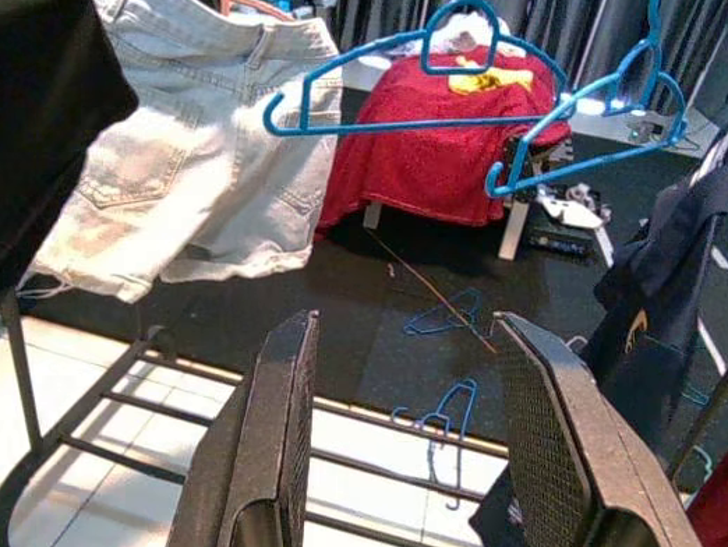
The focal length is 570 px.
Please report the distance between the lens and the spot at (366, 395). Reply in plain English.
Judging by eye, the spot at (366, 395) is 1090mm from the camera.

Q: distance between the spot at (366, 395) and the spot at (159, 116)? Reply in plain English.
The segment joining the spot at (366, 395) and the spot at (159, 116) has a length of 736mm.

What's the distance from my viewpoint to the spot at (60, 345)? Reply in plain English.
From the viewpoint of this photo, the spot at (60, 345) is 1105mm away.

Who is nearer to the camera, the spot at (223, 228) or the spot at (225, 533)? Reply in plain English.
Of the spot at (223, 228) and the spot at (225, 533), the camera is closer to the spot at (225, 533).

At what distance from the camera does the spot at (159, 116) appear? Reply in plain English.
The depth of the spot at (159, 116) is 481mm.

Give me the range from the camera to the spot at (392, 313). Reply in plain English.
In camera coordinates, the spot at (392, 313) has a depth of 1329mm.

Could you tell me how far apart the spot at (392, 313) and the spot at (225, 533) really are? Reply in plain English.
The actual distance between the spot at (392, 313) and the spot at (225, 533) is close to 1268mm.

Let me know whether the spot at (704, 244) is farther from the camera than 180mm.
Yes

